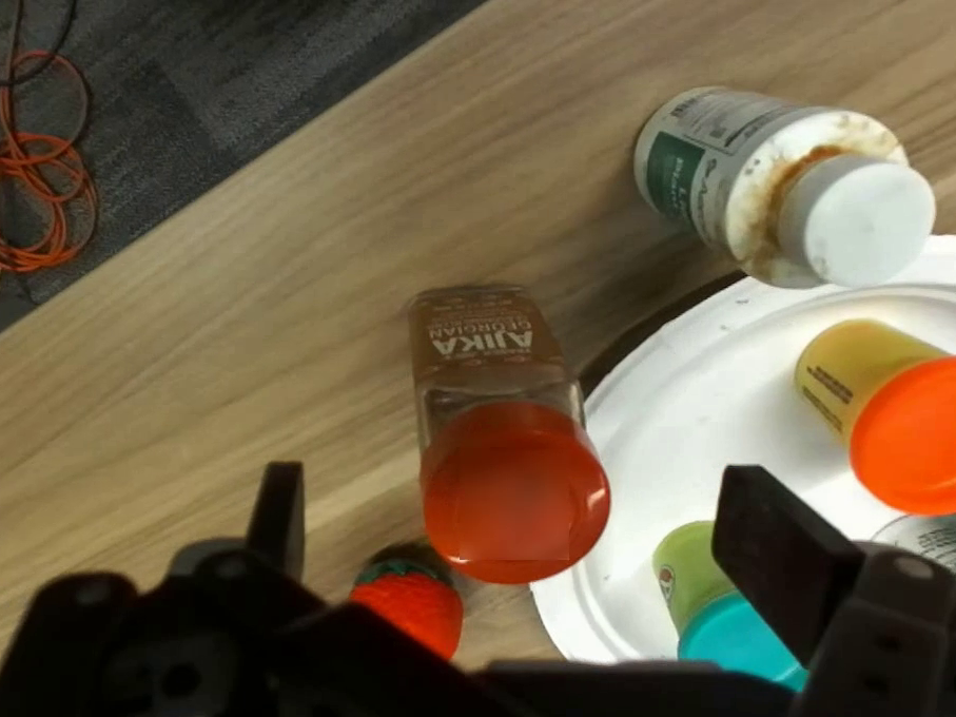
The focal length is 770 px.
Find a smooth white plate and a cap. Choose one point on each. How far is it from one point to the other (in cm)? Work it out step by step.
Smooth white plate: pixel (694, 409), depth ≈ 28.4 cm
Cap: pixel (857, 209), depth ≈ 16.0 cm
Offset in the image plane ≈ 4.9 cm
Depth offset = 28.4 - 16.0 = 12.4 cm
Distance = √(offset in the image plane² + depth offset²) = √(4.9² + 12.4²) = 13.3 cm
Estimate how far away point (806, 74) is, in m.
0.238
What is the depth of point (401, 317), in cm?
27.4
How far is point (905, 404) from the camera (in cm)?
22.6
